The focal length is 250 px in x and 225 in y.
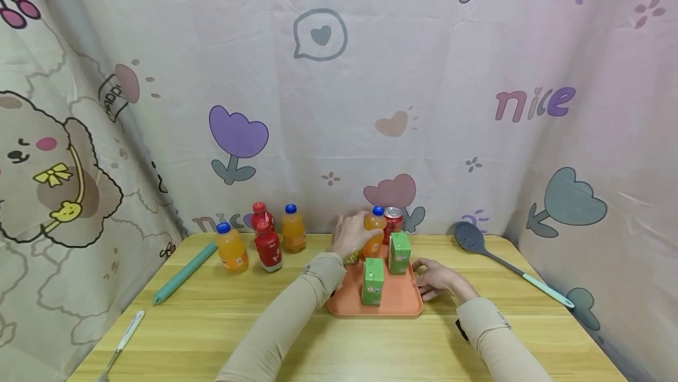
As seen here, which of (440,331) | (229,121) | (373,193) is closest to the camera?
(440,331)

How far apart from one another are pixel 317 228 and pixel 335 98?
1.459 ft

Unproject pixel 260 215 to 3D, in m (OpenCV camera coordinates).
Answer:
(-0.226, 0.074, 0.653)

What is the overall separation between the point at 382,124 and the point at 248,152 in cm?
33.7

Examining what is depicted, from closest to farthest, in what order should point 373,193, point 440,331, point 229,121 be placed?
point 440,331
point 229,121
point 373,193

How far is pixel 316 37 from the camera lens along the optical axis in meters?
0.46

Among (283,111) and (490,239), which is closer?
(283,111)

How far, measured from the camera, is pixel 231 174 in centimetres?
65.6

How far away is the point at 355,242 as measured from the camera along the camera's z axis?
53.4 centimetres

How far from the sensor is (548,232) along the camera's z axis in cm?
61.7

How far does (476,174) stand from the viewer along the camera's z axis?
674mm

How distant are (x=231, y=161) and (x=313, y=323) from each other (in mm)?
468

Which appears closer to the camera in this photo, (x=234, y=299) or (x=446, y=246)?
(x=234, y=299)

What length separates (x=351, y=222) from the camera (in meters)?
0.57

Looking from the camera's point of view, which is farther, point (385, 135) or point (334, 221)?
point (334, 221)

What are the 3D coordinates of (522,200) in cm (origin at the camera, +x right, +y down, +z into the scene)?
(51.2, 3.3, 71.2)

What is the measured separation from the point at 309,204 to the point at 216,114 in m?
0.34

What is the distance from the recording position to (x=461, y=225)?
75.9 cm

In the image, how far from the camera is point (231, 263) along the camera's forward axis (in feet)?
1.98

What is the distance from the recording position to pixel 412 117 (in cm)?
58.3

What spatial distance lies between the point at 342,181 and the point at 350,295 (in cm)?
31.5

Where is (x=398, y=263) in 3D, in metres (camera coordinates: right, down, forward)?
(0.135, 0.207, 0.624)

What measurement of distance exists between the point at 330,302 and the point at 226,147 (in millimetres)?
484
